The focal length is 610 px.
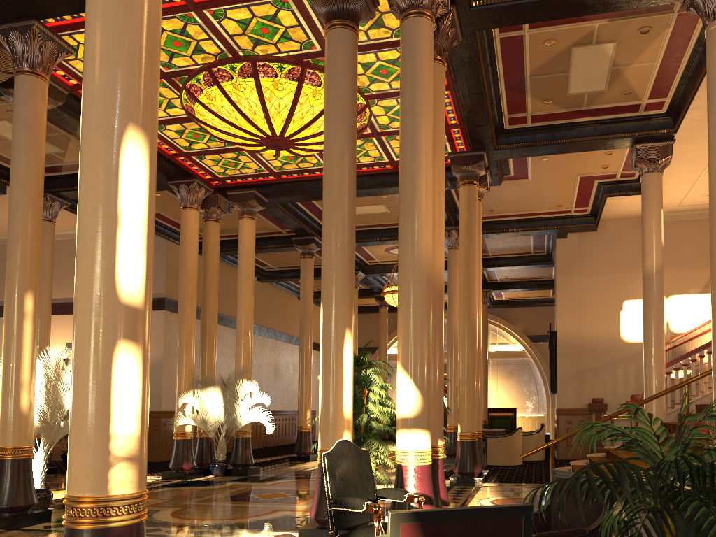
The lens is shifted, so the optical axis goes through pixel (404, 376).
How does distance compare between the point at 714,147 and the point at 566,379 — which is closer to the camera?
the point at 714,147

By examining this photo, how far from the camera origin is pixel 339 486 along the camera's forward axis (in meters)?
4.50

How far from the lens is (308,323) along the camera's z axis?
1596cm

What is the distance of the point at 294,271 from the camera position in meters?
21.0

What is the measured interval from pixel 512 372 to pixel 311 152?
1850 cm

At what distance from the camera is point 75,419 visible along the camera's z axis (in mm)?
2840

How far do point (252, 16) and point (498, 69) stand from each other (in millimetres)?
3444

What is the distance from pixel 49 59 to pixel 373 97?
171 inches

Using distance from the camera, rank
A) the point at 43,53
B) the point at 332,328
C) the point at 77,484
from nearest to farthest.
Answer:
the point at 77,484 < the point at 332,328 < the point at 43,53

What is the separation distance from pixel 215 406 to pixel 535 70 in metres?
8.71

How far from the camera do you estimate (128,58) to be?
2946 mm

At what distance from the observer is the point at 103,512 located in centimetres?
281

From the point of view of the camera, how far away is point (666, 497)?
2.41m

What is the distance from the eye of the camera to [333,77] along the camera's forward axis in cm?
636

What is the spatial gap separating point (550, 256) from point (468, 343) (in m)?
9.64

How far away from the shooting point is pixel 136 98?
296 cm

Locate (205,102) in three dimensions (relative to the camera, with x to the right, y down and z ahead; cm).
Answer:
(-303, -407, 902)

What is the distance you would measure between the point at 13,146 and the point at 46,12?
1.56m

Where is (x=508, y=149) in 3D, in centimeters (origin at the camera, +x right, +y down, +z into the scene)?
(176, -401, 1072)

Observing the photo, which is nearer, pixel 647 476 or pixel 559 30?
pixel 647 476

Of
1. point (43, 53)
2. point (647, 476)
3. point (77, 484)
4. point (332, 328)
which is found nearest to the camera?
point (647, 476)

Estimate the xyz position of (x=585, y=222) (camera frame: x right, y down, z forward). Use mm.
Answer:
(4468, -3896, 15298)

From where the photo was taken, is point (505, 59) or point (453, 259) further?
point (453, 259)
